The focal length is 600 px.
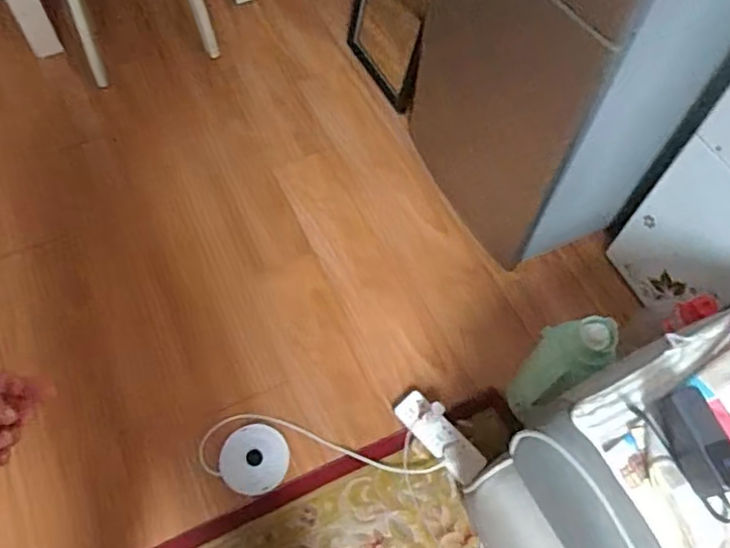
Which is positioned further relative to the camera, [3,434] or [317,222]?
[317,222]

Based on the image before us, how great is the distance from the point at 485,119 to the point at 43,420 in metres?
1.380

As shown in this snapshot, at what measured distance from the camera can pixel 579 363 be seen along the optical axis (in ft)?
3.804

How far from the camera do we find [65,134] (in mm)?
1781

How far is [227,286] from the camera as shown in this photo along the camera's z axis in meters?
1.564

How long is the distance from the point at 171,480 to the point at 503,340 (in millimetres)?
825

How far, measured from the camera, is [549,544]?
34.86 inches

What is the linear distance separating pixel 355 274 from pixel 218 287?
1.187ft

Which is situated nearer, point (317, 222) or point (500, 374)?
point (500, 374)

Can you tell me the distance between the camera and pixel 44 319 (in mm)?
1490

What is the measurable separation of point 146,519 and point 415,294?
0.820 m

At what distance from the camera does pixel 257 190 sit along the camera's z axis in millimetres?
1764

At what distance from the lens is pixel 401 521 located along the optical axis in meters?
1.267

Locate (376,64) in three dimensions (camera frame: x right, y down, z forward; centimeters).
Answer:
(3.9, -70.0, 201.1)

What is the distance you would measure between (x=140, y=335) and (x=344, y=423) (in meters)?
0.546

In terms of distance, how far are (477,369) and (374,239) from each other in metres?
0.479

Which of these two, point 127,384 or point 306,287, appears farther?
point 306,287

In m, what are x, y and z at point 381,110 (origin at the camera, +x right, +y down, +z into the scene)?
(0.053, -0.519, 1.903)

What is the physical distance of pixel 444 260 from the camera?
5.420 feet

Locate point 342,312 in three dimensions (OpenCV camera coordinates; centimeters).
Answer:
(-5.9, 10.1, 155.9)

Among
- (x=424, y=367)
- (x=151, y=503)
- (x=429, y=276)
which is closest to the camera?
(x=151, y=503)

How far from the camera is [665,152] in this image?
4.290 ft

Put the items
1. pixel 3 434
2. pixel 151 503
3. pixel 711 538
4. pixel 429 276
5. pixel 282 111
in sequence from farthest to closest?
pixel 282 111, pixel 429 276, pixel 151 503, pixel 711 538, pixel 3 434
